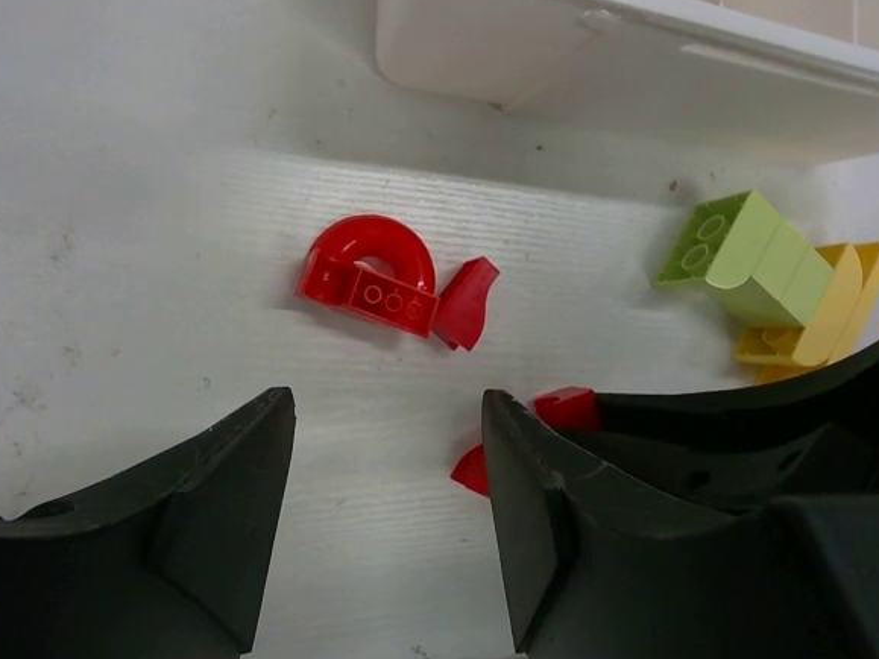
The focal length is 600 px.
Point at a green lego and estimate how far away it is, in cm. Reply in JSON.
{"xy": [737, 249], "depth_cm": 24.1}
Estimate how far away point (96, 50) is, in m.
0.194
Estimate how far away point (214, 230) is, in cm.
20.6
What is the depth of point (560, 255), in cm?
25.1
